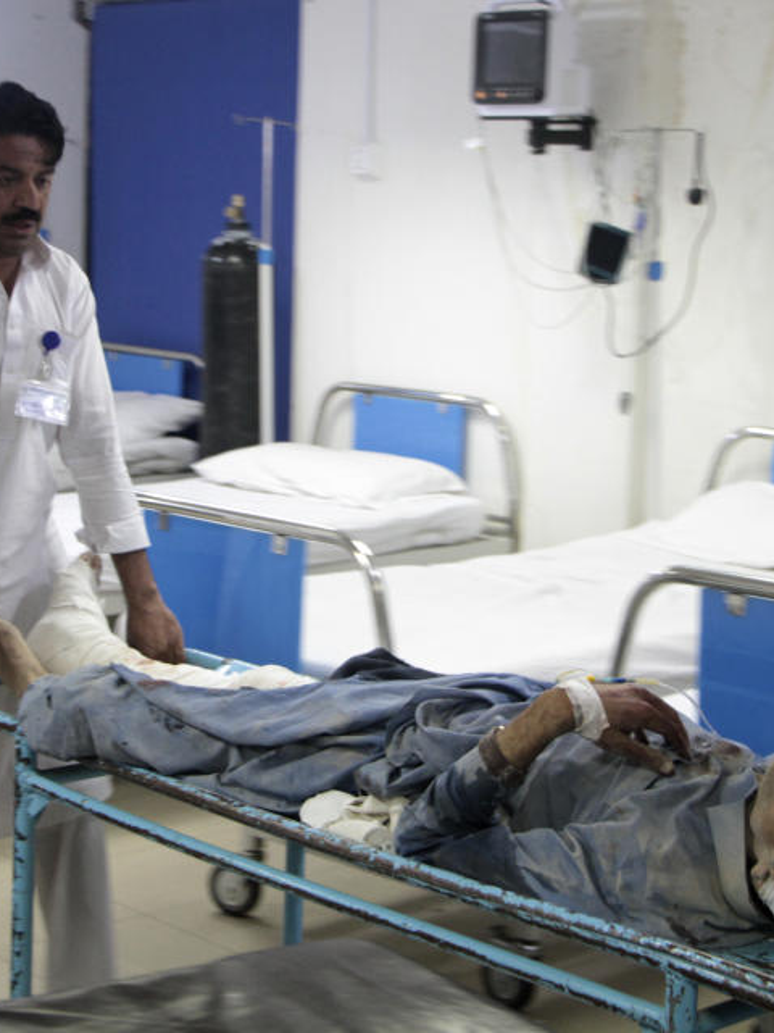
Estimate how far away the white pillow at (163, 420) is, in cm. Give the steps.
Opposite edges: (114, 411), (202, 411)
Real size ≈ 34.0 cm
Apparent size = 202 - 114 = 88 px
Focal length ≈ 1640 px
Depth = focal length × real size / apparent size = 1640 × 34.0 / 88 = 633.6 cm
